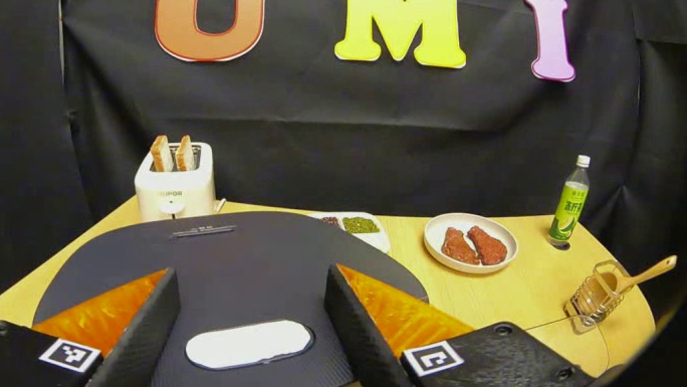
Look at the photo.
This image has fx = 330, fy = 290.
Compare the depth of the surface at (x=354, y=108) and the surface at (x=380, y=245); which is closer to the camera? Tell me briefly.
The surface at (x=380, y=245), it seems.
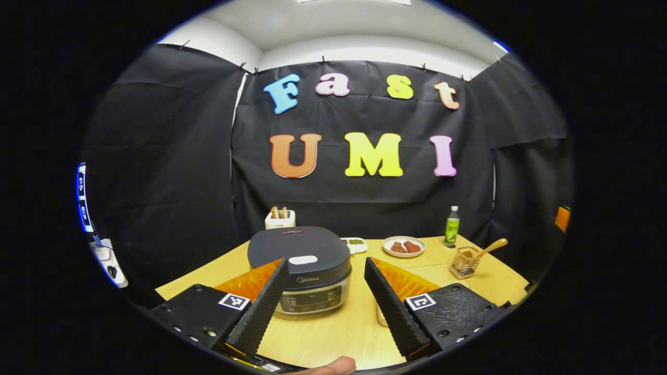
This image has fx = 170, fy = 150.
Compare the depth of the surface at (x=315, y=290) and the surface at (x=251, y=162); which is closer to the camera? Tell me briefly.
The surface at (x=315, y=290), it seems.
